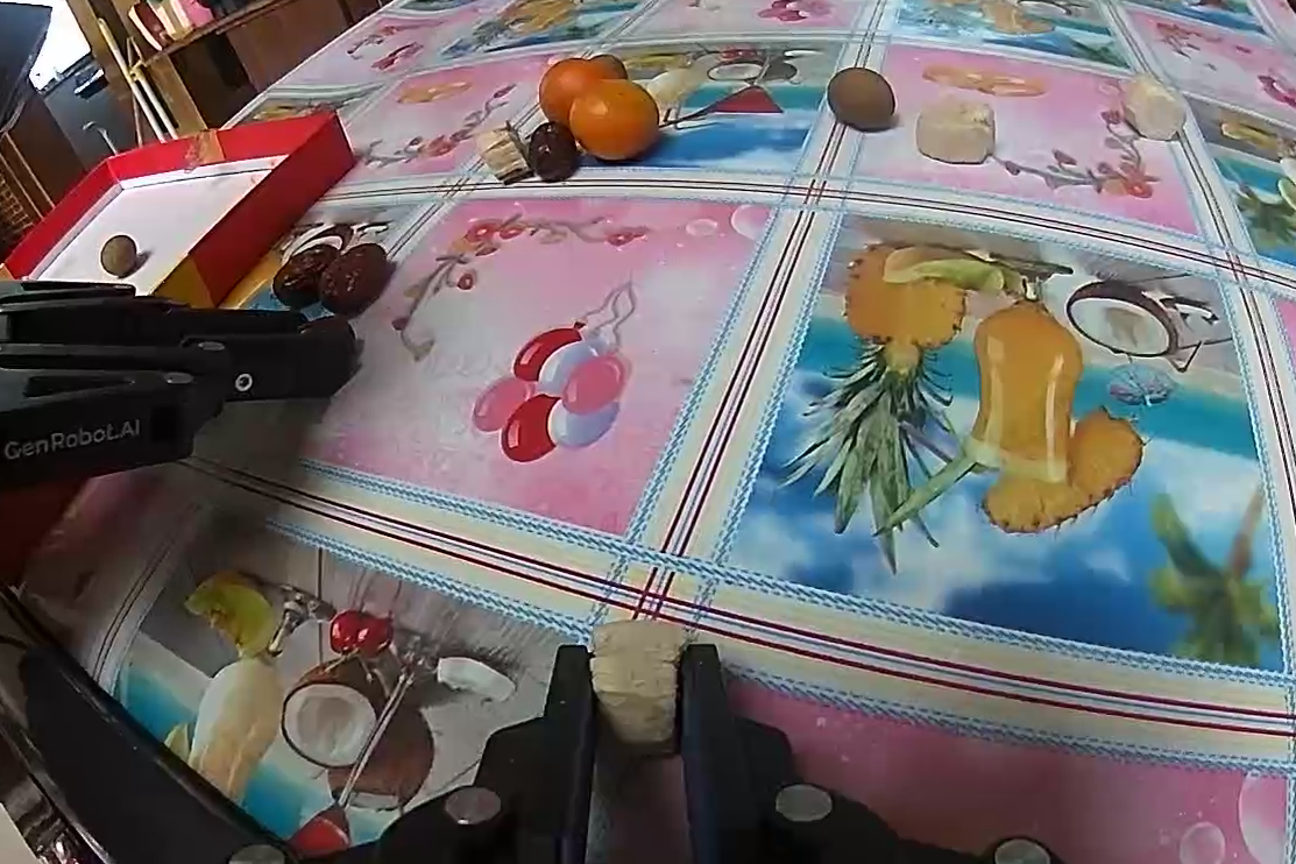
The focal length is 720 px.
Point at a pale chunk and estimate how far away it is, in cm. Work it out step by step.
Position in the image: (636, 684)
Endpoints: (625, 745), (643, 619)
Size in the image = √((643 − 625)² + (745 − 619)²) = 127 px
Real size ≈ 2.2 cm
Depth = focal length × real size ÷ size in the image = 720 × 2.2 ÷ 127 = 12.5 cm
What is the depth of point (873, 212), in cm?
20.2
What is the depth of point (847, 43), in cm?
28.6
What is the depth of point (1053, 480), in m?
0.135
